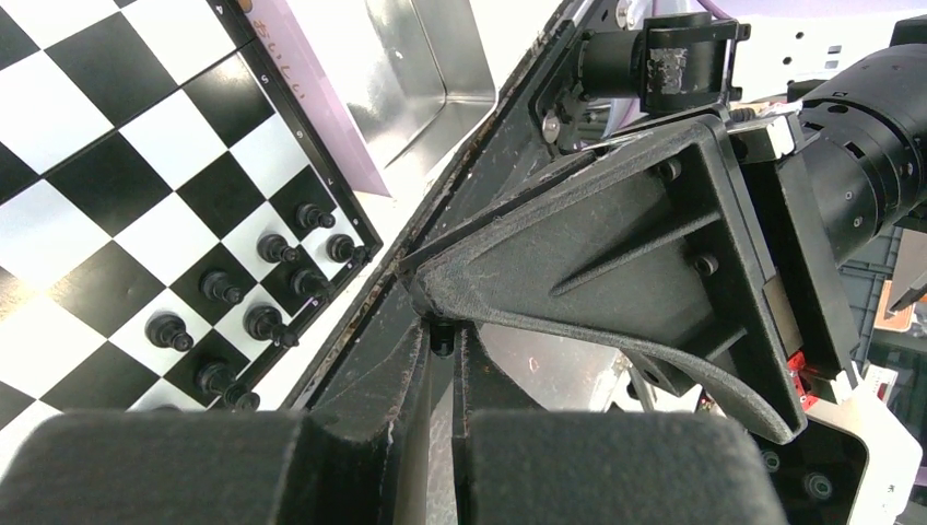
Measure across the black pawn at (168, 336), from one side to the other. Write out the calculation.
Real span: about 1.7 cm
Edge pixels: (158, 316), (176, 349)
Span in pixels = sqrt((176 - 158)^2 + (349 - 316)^2) = 38 px
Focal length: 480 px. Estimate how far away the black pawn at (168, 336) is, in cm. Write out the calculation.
Distance = focal length * real span / span in pixels = 480 * 1.7 / 38 = 21.5 cm
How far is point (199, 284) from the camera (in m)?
0.228
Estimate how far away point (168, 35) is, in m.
0.196
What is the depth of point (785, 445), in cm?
17.1
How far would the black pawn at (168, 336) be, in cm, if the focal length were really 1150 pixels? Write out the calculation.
Distance = focal length * real span / span in pixels = 1150 * 1.7 / 38 = 51.4 cm
